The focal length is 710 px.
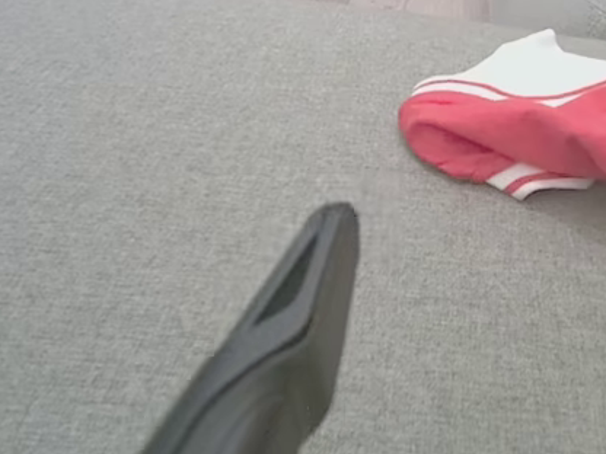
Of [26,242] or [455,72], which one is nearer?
[26,242]

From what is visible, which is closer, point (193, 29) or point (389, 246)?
point (389, 246)

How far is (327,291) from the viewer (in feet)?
0.30

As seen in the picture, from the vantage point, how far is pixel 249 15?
422 millimetres

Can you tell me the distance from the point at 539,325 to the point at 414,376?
0.148ft

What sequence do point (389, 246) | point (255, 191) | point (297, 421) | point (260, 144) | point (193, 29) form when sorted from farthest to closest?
point (193, 29) > point (260, 144) > point (255, 191) > point (389, 246) > point (297, 421)

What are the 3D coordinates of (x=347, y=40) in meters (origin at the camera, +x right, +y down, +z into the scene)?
(0.024, -0.103, 0.394)

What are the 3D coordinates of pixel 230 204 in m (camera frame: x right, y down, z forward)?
(-0.024, -0.008, 0.271)

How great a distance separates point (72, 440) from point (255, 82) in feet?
0.62

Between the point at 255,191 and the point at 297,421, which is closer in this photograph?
the point at 297,421

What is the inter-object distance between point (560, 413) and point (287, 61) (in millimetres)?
228

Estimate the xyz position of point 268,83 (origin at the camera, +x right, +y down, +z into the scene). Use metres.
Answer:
(-0.015, -0.067, 0.342)

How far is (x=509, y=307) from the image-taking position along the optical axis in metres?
0.23

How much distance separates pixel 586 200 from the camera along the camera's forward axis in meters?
0.27

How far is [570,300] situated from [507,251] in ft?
0.10

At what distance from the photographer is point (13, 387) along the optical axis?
0.22 meters

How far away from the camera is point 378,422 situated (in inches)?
7.97

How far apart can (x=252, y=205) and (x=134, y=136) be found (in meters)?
0.07

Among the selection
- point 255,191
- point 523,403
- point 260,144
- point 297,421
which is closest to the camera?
point 297,421

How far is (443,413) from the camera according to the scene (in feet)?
0.66

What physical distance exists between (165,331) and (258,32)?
8.49 inches

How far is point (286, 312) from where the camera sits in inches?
3.40

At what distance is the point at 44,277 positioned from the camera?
0.813ft
